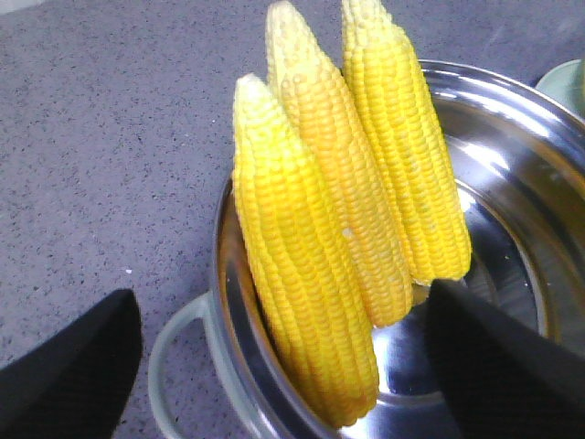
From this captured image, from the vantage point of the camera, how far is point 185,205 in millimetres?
368

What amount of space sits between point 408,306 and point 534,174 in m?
0.12

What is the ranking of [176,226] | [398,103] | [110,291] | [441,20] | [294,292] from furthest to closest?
[441,20] > [176,226] > [110,291] > [398,103] > [294,292]

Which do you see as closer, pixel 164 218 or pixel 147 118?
pixel 164 218

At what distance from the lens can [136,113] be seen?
0.41m

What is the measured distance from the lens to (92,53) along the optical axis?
1.420ft

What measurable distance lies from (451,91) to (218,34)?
0.867 feet

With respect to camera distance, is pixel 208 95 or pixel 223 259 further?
pixel 208 95

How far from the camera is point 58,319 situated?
12.63 inches

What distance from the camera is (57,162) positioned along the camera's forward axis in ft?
1.24

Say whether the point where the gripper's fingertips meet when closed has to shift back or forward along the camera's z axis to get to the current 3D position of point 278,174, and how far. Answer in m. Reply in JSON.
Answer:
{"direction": "forward", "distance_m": 0.070}

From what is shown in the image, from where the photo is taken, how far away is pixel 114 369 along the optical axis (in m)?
0.10

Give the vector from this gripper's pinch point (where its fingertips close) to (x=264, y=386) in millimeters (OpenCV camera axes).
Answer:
(-7, 47, 70)

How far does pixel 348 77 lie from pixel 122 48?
28.4 centimetres

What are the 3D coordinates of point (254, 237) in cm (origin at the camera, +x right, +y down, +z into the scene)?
(-1.2, 1.7, 20.3)

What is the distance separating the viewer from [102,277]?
1.105 feet

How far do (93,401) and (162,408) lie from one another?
0.11 m

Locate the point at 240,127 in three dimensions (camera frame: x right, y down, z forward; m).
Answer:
(-0.017, -0.030, 0.189)

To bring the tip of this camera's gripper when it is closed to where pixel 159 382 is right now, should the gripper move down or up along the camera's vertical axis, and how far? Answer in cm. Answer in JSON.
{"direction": "down", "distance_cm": 4.9}

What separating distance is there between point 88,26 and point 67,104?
96 millimetres

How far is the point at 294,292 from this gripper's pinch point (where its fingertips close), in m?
0.08

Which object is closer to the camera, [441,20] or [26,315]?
[26,315]

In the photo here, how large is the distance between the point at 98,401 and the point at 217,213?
0.429 feet

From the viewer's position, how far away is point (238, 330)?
7.91 inches

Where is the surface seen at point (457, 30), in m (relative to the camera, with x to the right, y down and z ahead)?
(0.188, -0.181, 0.491)

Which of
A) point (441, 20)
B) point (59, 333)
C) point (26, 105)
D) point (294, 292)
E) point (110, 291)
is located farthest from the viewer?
point (441, 20)

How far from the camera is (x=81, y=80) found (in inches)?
16.43
